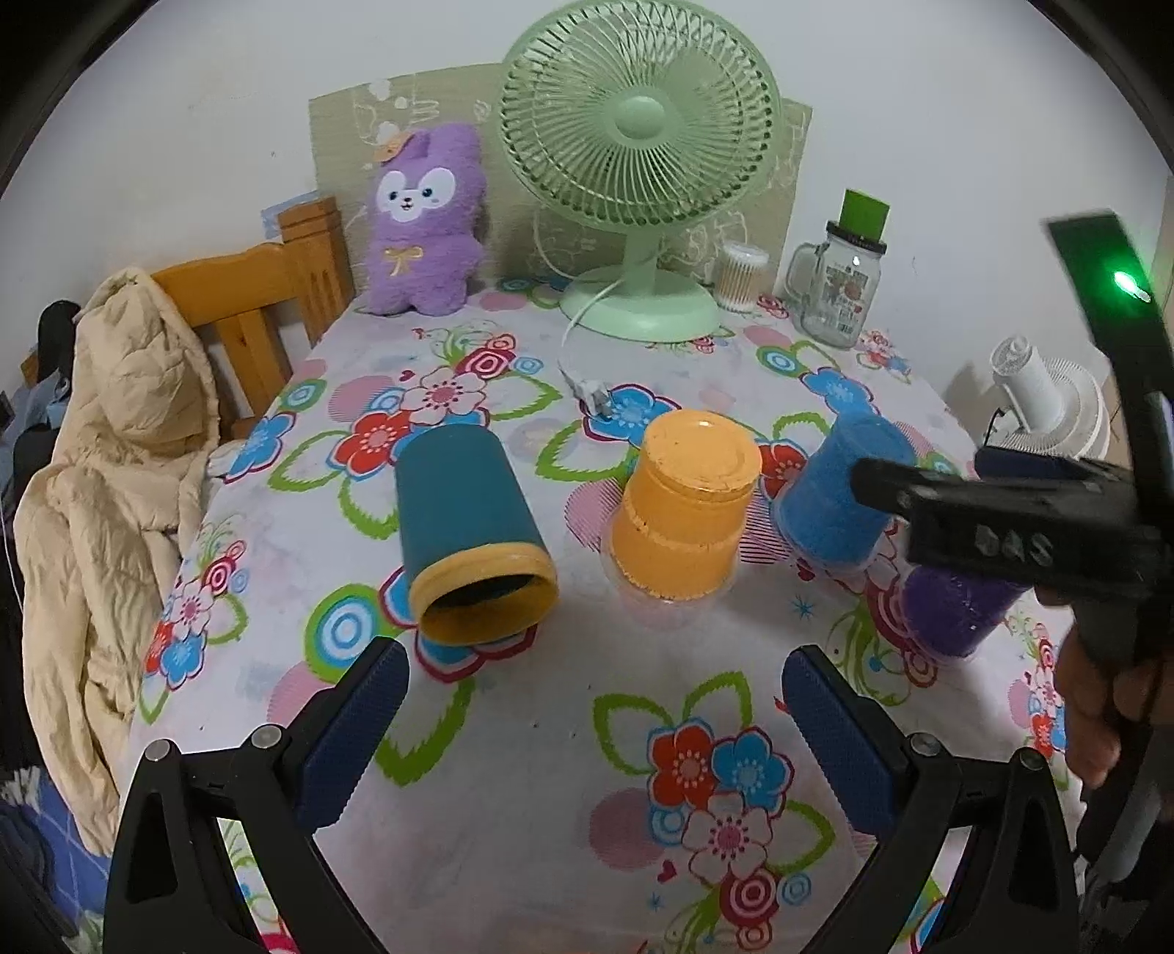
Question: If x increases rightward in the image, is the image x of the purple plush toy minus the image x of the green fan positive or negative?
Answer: Negative

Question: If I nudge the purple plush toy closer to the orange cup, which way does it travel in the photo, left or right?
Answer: Right

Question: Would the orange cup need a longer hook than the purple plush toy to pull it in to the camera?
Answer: No

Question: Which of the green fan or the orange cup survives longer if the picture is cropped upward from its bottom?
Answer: The green fan

